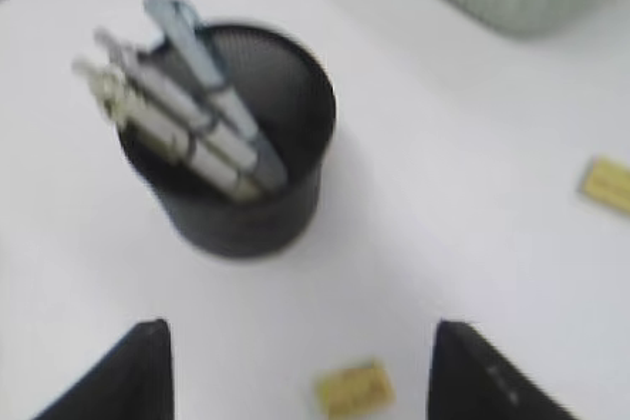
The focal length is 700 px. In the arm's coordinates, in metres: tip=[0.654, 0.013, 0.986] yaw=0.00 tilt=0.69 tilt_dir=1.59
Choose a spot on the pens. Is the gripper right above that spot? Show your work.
Pens: at (185, 103)
Spot straight below the gripper: (296, 406)
Offset right in the image ≈ -0.041 m
Offset up in the image ≈ 0.104 m
Image right, in the arm's axes = (cos(yaw), sin(yaw)) = (cos(0.00), sin(0.00)) = (1.000, 0.000)
Image up, in the arm's axes = (-sin(yaw), cos(yaw)) = (0.000, 1.000)
Move = offset right × image right + offset up × image up = -0.041 × (1.000, 0.000) + 0.104 × (0.000, 1.000) = (-0.041, 0.104) m
Target = tip + move = (0.654, 0.013) + (-0.041, 0.104) = (0.613, 0.117) m
Distance to move = √((-0.041)² + 0.104²) = 0.112 m
Lined up (within 0.02 m)? 0.112 ≥ 0.02, so no
